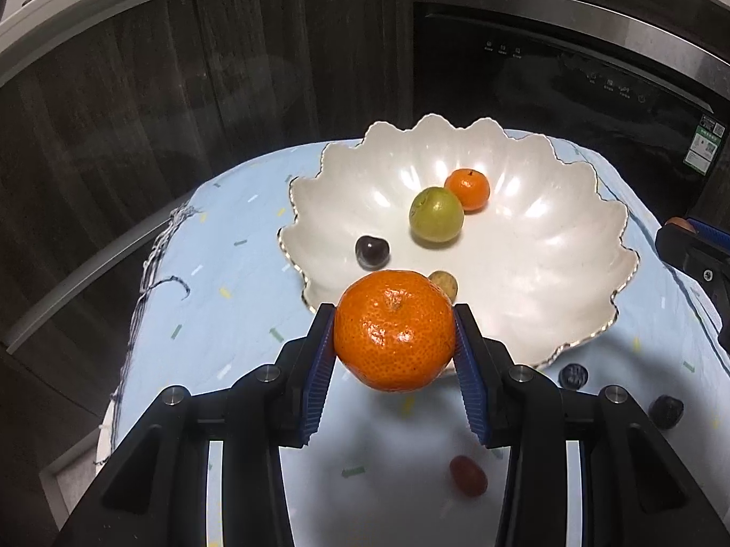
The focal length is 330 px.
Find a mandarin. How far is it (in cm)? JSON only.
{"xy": [394, 330], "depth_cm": 9.6}
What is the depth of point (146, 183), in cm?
39.1
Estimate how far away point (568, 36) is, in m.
0.38
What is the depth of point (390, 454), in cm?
17.2
